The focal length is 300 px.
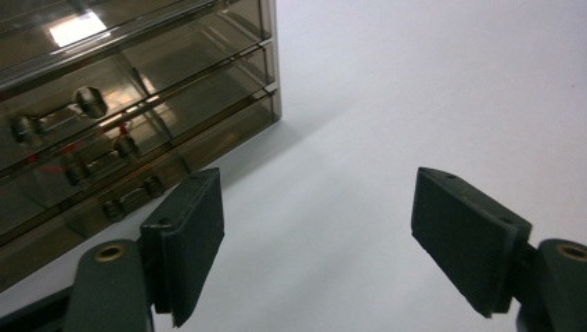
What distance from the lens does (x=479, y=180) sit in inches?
8.10

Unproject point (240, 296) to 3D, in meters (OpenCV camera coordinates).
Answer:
(-0.029, 0.073, 0.165)

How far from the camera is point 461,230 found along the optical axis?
0.08 m

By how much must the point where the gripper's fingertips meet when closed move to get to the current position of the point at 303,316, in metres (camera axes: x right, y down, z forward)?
(-0.004, 0.073, 0.046)

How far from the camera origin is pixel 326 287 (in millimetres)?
167

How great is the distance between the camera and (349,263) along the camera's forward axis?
17.5cm

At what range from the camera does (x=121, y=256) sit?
6.3 centimetres

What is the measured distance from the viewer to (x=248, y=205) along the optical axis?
7.75 inches

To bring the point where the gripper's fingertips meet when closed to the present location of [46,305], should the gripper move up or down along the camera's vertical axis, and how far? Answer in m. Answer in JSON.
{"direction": "down", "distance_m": 0.021}

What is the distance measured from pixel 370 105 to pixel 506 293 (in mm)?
196

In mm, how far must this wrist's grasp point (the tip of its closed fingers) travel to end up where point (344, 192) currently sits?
93

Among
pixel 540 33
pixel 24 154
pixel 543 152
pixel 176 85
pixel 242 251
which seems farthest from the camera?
pixel 540 33

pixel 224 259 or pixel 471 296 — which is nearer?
pixel 471 296

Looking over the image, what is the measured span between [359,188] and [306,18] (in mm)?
213

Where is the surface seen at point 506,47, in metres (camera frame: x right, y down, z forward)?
(0.212, -0.117, 0.294)

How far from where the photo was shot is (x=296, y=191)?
203 millimetres

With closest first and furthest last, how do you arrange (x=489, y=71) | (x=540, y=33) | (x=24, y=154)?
(x=24, y=154) → (x=489, y=71) → (x=540, y=33)

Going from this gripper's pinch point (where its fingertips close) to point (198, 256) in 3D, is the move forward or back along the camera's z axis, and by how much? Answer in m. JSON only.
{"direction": "back", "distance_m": 0.036}

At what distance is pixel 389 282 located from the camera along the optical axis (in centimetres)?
16.8

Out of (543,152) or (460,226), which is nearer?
(460,226)

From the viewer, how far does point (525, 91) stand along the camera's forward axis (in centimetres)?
25.8

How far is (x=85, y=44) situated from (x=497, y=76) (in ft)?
1.01

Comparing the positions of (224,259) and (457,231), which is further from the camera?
(224,259)

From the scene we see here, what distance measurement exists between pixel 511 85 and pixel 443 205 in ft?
0.82

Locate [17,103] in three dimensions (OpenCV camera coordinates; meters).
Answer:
(-0.106, -0.024, 0.115)

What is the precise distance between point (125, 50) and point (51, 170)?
68mm

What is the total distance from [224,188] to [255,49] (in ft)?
0.30
